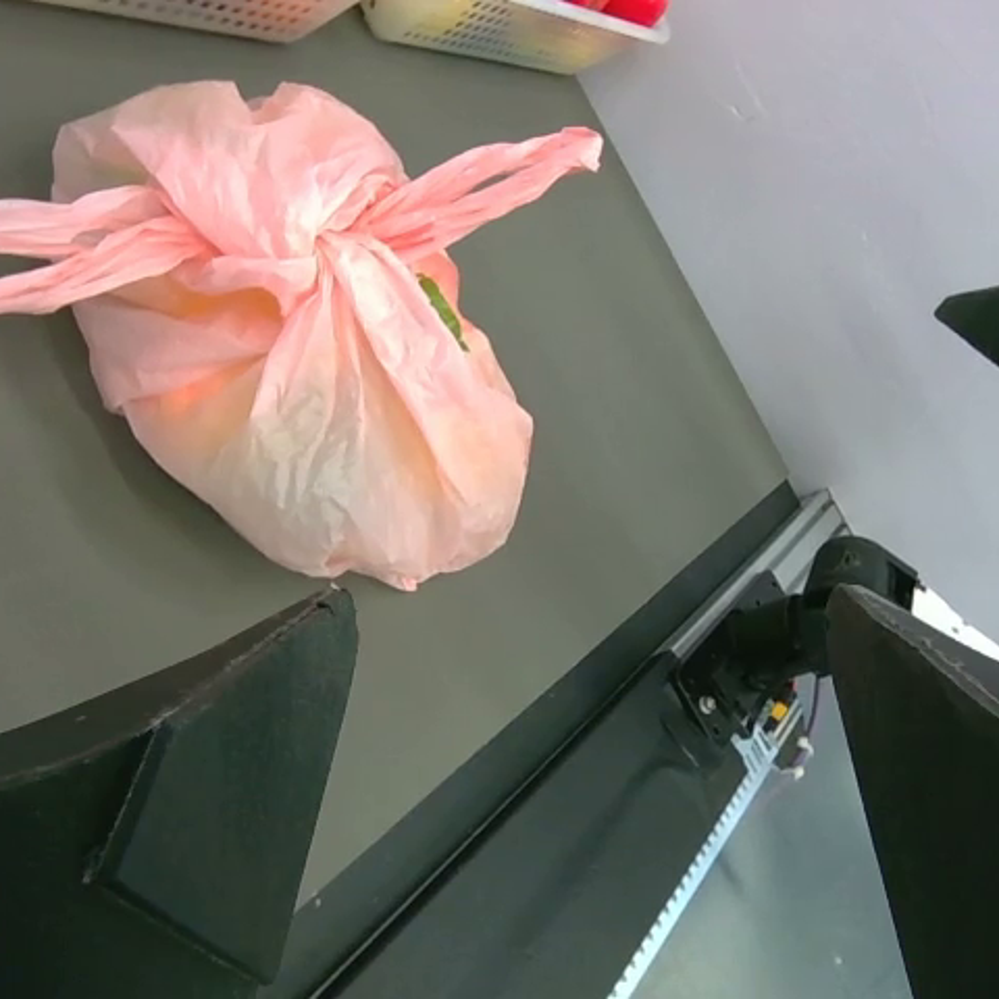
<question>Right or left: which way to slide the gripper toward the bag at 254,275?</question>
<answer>I'm going with left.</answer>
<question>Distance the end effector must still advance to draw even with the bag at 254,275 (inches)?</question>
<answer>7.3 inches or so.</answer>
